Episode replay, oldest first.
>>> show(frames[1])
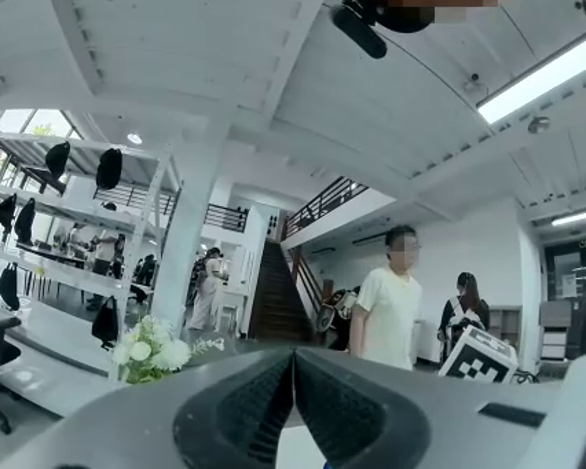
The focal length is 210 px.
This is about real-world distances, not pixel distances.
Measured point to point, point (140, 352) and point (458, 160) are 2.72 m apart.
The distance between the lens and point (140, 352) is 0.30 m.
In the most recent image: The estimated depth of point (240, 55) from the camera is 1.30 m.
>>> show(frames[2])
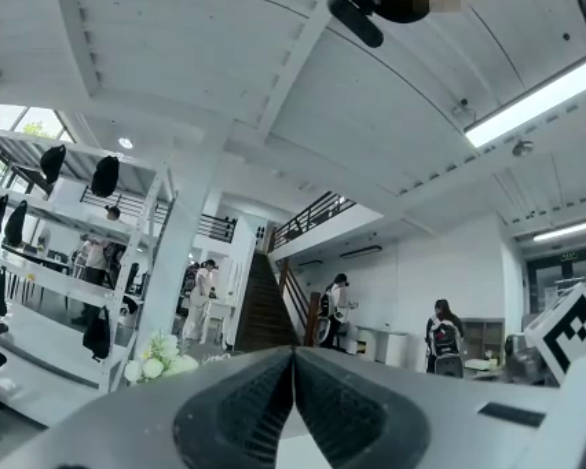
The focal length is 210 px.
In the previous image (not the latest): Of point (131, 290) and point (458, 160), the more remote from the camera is point (458, 160).
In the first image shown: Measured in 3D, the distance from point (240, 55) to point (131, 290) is 1.84 m.
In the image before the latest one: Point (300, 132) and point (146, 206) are 1.57 m apart.
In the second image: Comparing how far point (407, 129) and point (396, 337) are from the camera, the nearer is point (407, 129).
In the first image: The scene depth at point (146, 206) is 1.00 m.
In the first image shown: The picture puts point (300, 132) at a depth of 1.97 m.
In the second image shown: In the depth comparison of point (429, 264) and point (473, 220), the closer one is point (473, 220).
